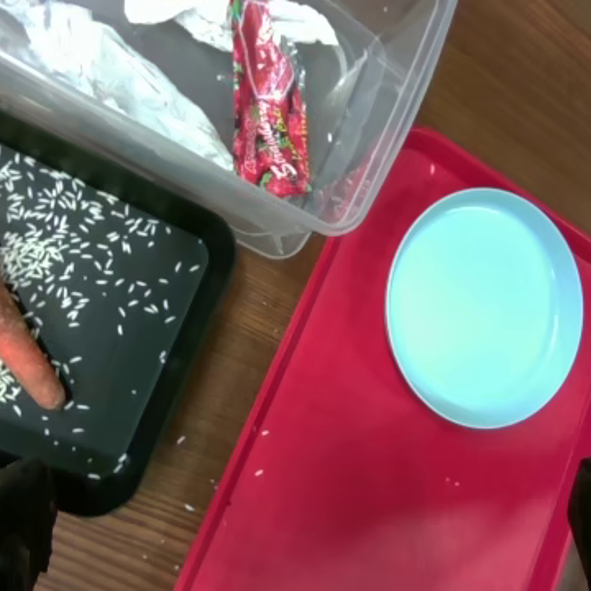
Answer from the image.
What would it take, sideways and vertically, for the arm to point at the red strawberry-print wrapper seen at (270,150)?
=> 1.2 in to the left / 0.1 in up
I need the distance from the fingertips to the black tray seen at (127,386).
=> About 10.5 in
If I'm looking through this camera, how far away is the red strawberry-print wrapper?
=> About 14.1 in
